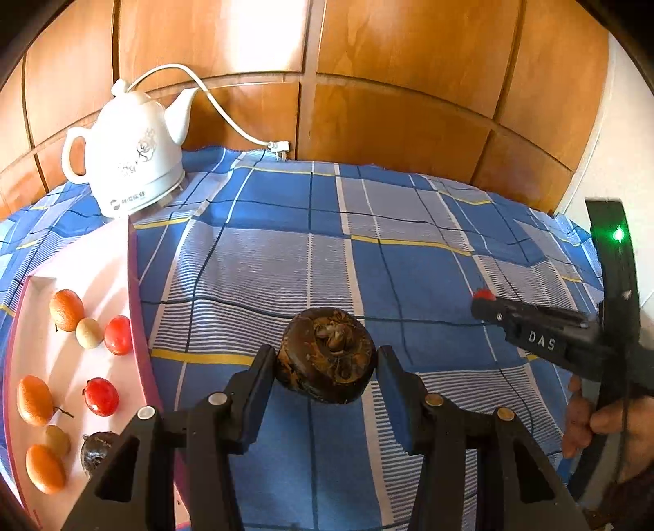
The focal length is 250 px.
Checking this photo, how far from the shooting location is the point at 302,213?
0.951ft

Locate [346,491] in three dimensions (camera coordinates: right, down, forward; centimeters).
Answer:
(1.3, 12.1, 11.0)

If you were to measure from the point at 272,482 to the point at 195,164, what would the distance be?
0.465 meters

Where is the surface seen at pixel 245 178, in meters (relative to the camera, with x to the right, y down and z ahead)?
(-0.115, -0.155, 0.330)

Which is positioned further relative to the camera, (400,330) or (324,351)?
(400,330)

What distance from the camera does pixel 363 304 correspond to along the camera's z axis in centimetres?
21.3

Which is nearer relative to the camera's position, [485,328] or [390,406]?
[390,406]

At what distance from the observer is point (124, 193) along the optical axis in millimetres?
227

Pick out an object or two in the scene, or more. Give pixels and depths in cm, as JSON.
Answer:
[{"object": "white kettle", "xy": [131, 163], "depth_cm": 20.9}, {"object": "pink tray", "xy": [136, 294], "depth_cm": 17.3}, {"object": "blue checked cloth", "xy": [368, 253], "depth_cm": 25.9}]

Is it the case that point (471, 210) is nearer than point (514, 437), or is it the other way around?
point (514, 437)

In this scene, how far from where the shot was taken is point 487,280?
0.258 m

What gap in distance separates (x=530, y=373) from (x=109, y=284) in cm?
43.1

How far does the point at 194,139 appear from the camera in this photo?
375 mm

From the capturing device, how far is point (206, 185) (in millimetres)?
317

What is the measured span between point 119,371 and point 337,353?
6.61 inches

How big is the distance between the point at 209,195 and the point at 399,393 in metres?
0.321

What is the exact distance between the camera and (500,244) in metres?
0.320

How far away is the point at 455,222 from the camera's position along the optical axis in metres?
0.332
